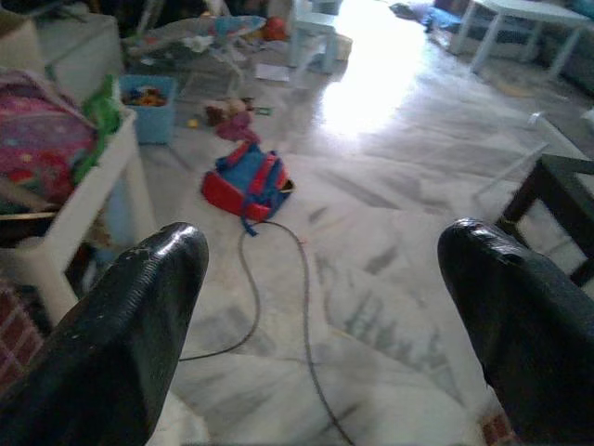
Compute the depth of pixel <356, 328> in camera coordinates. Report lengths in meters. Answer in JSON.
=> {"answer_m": 0.977}
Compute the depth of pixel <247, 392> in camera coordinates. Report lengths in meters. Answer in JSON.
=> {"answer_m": 0.835}
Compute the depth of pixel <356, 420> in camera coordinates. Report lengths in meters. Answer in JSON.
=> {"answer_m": 0.823}
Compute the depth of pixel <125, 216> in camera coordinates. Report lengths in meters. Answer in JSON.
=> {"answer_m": 1.016}
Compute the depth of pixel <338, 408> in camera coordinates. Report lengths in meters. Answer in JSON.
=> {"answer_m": 0.834}
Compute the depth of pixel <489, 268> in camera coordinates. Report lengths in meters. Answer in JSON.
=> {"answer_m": 0.078}
